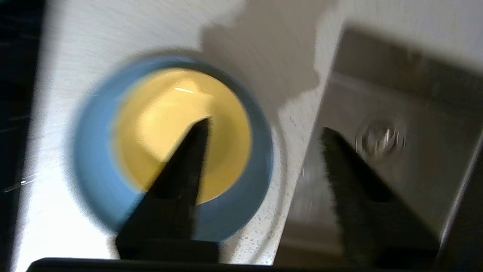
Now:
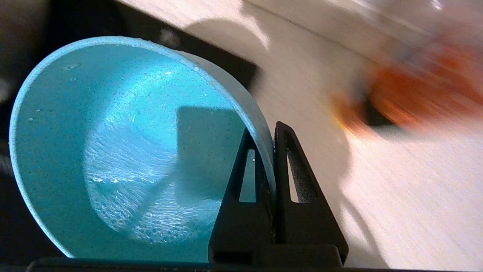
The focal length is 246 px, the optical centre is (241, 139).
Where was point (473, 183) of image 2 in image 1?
out of view
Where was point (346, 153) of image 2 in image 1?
out of view
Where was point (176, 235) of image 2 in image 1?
out of view
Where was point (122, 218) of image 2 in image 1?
out of view
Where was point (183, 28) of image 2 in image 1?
out of view
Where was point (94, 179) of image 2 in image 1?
out of view
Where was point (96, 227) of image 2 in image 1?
out of view
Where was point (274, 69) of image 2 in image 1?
out of view
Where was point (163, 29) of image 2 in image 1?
out of view
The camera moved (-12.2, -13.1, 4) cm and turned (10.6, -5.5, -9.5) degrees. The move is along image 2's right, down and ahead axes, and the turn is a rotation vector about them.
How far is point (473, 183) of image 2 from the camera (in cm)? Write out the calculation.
Match in image 1: out of view, so can't triangulate
Depth by eye ≈ 22.3 cm
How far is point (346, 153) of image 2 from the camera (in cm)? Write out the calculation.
Match in image 1: out of view, so can't triangulate
Depth by eye ≈ 21.8 cm
